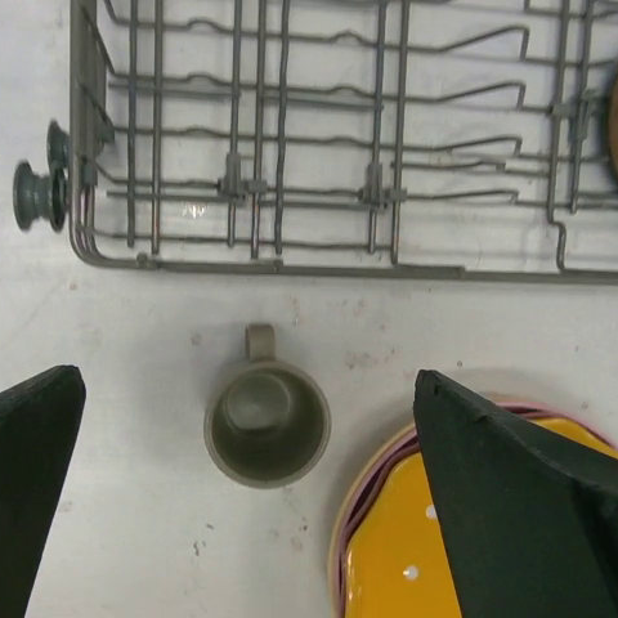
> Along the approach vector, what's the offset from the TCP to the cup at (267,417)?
Roughly 8.3 cm.
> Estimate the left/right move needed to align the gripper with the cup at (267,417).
Something like 0.5 cm right.
